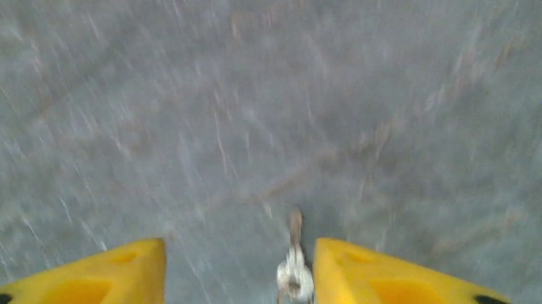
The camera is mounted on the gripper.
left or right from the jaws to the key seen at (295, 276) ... right
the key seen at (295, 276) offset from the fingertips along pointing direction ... 0.037 m
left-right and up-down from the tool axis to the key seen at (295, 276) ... 0.022 m to the right, 0.051 m down
